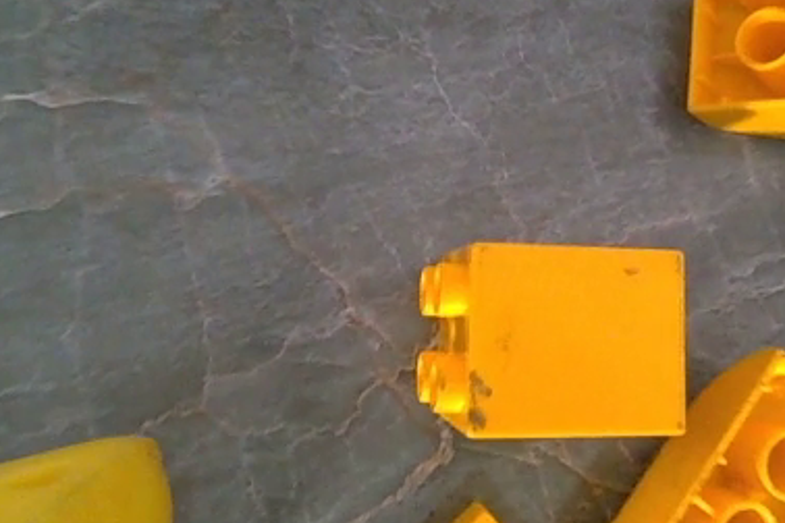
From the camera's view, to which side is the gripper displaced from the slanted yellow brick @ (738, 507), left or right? Left
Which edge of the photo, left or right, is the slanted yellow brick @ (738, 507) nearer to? Right
